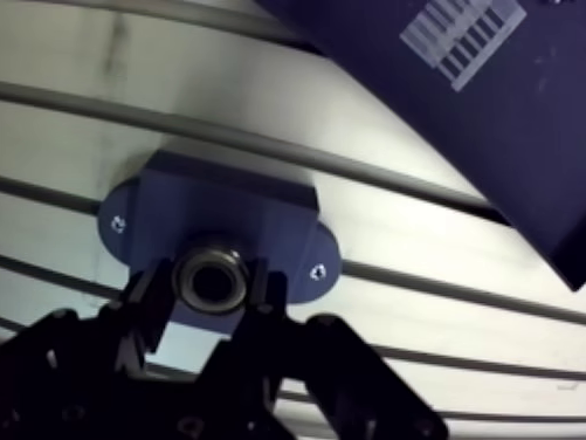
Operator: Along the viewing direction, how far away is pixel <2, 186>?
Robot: Maybe 20.2 cm.
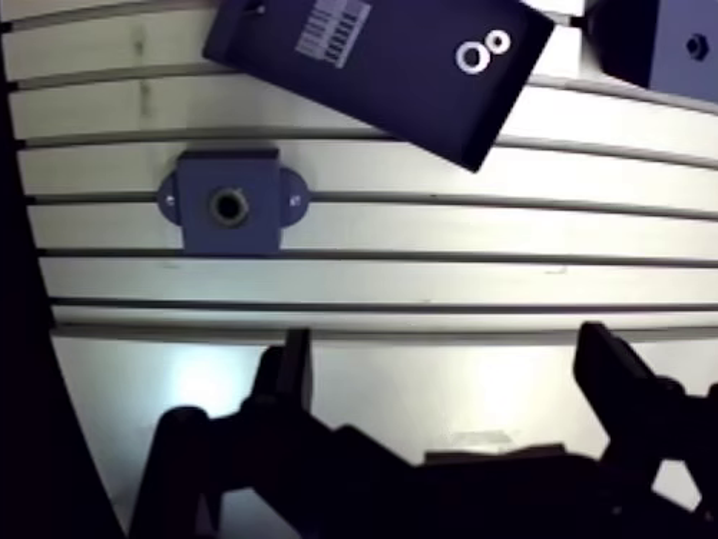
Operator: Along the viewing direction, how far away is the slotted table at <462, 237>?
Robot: Maybe 44.1 cm.
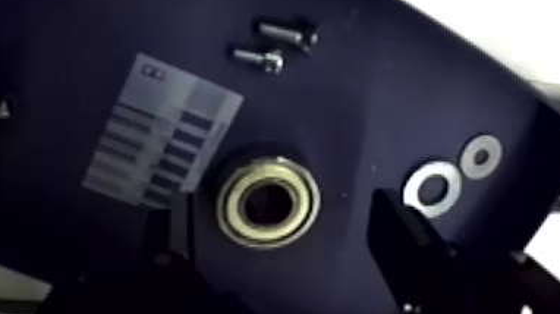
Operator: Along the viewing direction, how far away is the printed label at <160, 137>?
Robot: Maybe 17.7 cm.
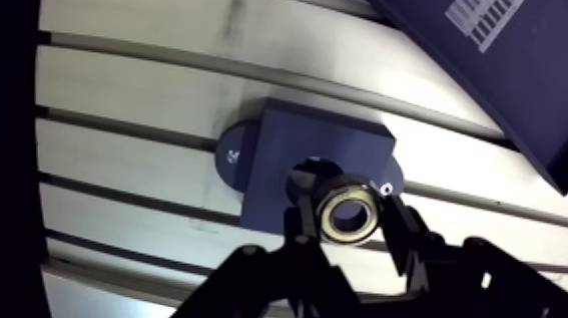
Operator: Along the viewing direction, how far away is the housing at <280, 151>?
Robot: Maybe 20.8 cm.
